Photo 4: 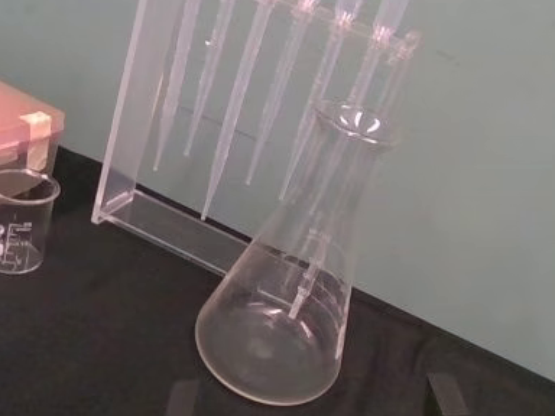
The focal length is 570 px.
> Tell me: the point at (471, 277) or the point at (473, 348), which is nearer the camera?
point at (473, 348)
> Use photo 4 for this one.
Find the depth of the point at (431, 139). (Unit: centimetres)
61.5
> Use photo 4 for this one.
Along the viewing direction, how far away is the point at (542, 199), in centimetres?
59.4
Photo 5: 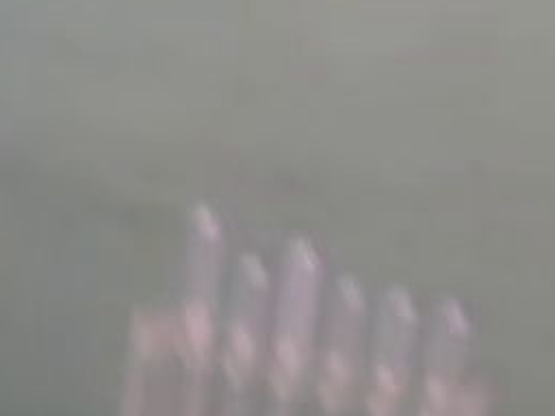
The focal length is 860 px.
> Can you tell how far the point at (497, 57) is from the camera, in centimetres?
63.6
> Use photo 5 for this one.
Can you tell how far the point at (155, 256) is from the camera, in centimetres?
77.1
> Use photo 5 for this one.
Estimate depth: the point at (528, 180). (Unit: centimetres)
63.1
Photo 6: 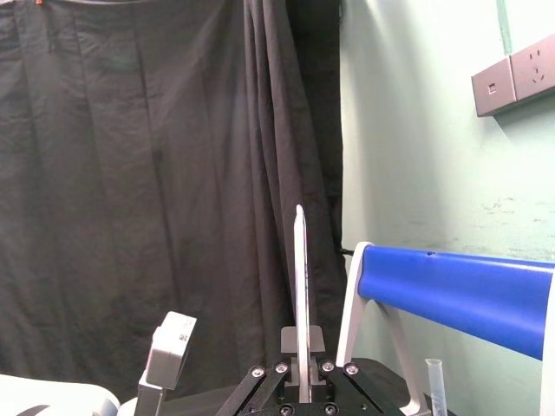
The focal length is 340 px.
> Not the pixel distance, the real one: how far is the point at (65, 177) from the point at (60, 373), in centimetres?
64.5
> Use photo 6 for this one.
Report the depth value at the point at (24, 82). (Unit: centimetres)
112.5
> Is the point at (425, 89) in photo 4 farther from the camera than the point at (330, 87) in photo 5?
No
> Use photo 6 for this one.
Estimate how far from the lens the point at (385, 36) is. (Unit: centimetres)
100.2
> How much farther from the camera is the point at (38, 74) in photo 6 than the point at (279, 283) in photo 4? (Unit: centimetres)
83.0
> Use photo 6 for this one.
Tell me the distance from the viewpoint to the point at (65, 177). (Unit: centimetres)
112.1
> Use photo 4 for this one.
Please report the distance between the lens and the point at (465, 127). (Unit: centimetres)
59.8
